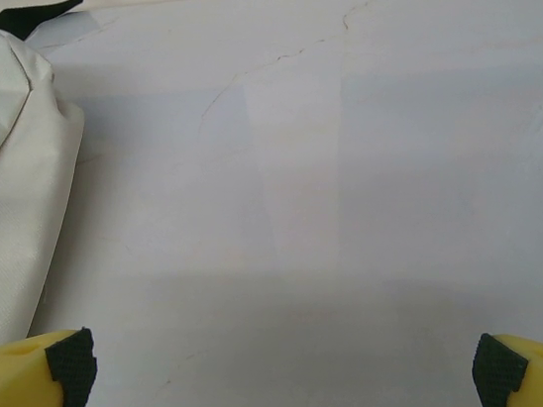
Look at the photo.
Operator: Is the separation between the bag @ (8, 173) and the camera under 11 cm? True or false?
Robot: False.
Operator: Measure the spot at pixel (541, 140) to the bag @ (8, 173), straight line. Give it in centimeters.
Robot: 27.7
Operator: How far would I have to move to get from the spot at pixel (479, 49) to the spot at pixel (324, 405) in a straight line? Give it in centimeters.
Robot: 25.8
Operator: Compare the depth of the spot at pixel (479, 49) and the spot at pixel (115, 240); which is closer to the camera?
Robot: spot at pixel (115, 240)
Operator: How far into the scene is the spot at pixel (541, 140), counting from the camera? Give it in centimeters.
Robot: 20.8
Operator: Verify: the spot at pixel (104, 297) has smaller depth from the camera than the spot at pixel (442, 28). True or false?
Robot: True.
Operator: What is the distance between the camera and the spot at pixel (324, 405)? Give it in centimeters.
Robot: 13.8
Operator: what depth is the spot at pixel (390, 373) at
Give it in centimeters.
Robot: 14.2
